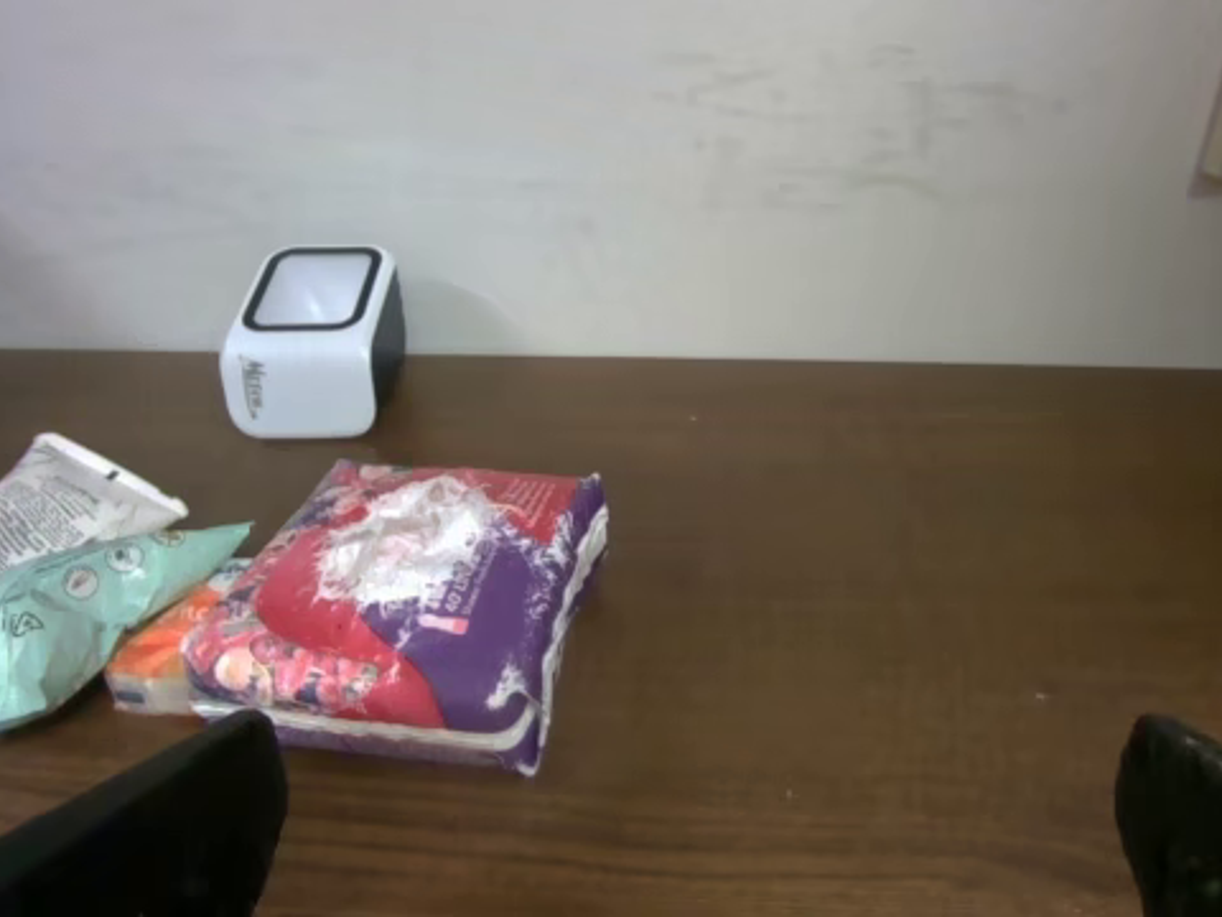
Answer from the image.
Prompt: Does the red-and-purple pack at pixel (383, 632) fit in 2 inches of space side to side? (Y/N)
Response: N.

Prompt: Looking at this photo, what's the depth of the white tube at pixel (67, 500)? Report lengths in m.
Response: Around 0.379 meters.

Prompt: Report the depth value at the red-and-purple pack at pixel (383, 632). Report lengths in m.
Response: Looks like 0.275 meters.

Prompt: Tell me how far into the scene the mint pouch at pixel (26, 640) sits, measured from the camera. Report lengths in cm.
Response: About 28.9 centimeters from the camera.

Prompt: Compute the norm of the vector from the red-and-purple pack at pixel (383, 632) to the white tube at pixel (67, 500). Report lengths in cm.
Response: approx 21.7 centimeters

